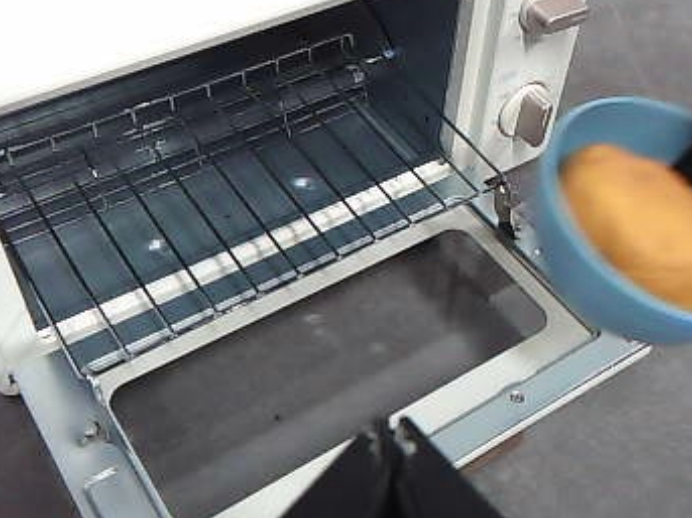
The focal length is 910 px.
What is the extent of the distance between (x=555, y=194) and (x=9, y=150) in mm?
332

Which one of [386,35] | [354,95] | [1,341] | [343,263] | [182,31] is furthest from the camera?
[354,95]

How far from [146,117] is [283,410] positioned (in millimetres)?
212

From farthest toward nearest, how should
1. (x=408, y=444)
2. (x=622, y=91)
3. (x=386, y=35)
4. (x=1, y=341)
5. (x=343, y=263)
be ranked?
(x=622, y=91), (x=386, y=35), (x=343, y=263), (x=1, y=341), (x=408, y=444)

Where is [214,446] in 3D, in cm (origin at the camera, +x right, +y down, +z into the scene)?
(-6.9, 9.9, 48.8)

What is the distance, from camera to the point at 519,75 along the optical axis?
524mm

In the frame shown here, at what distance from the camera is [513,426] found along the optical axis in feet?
1.46

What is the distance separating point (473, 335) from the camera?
1.763 ft

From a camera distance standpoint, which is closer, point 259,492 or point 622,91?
point 259,492

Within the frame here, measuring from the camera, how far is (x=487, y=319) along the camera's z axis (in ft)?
1.79

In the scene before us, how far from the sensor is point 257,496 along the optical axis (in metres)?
0.43

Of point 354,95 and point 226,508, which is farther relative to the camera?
point 354,95

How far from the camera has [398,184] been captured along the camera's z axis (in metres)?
0.55

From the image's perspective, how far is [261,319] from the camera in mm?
543

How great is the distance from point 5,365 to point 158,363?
0.07 meters

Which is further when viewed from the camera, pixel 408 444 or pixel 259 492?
pixel 259 492

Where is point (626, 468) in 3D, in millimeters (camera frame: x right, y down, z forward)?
(149, 112, 481)

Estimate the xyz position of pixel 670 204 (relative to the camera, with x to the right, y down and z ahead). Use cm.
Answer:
(15.6, -2.6, 43.2)

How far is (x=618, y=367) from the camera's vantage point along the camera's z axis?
475 mm

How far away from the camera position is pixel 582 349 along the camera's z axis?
47.9cm

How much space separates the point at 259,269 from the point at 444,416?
13.9 cm

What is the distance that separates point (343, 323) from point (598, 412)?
0.15 metres

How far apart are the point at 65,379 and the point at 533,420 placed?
23.4 centimetres
